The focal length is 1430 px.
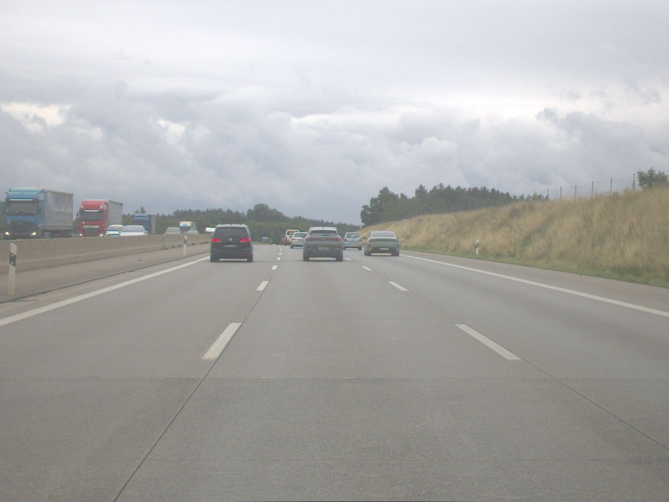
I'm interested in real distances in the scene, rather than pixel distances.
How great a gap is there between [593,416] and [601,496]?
136 inches

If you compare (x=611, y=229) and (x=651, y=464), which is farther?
(x=611, y=229)

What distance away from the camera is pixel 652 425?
11163mm

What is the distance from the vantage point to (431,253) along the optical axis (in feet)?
260

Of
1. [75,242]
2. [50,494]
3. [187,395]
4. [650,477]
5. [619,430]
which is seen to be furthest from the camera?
[75,242]

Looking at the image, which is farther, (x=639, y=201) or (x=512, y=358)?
(x=639, y=201)

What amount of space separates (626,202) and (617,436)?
215 feet

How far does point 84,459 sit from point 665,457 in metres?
3.86

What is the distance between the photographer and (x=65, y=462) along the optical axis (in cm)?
932

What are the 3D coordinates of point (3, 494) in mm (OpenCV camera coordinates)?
(-1885, 1376, 8192)

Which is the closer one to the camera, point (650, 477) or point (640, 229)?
point (650, 477)

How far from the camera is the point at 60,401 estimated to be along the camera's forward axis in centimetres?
1242

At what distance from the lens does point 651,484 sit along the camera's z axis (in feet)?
28.0

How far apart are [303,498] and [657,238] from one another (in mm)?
52747

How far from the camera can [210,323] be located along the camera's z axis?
868 inches

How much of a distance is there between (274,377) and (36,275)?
2396cm

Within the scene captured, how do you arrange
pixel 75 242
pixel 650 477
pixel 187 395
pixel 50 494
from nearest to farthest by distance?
pixel 50 494, pixel 650 477, pixel 187 395, pixel 75 242

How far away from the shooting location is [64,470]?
893cm

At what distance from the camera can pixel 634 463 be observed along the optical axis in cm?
934

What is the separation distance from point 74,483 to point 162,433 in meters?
2.05

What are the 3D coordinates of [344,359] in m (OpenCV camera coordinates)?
(0.11, 1.24, 16.43)

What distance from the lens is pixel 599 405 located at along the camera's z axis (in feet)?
40.4

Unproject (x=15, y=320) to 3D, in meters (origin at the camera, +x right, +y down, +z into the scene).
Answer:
(-4.99, 1.08, 22.46)
